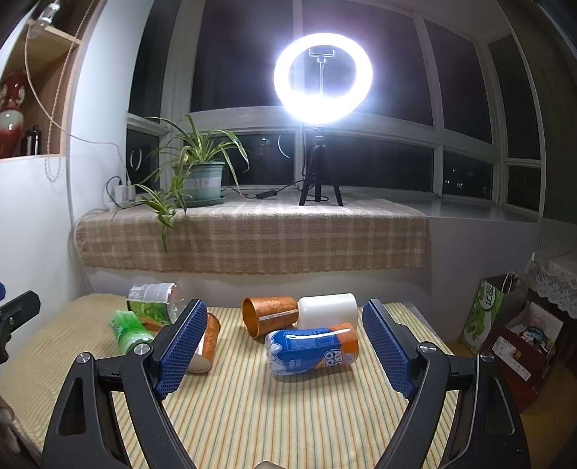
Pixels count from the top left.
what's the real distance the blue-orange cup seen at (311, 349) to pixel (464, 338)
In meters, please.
around 0.684 meters

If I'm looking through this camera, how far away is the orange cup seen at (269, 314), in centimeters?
around 35.6 centimeters

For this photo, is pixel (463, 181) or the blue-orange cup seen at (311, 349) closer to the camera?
the blue-orange cup seen at (311, 349)

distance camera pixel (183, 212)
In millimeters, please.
around 468 millimeters

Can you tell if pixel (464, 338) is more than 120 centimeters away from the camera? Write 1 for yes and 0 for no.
0

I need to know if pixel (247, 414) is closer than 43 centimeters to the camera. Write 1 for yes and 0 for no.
1

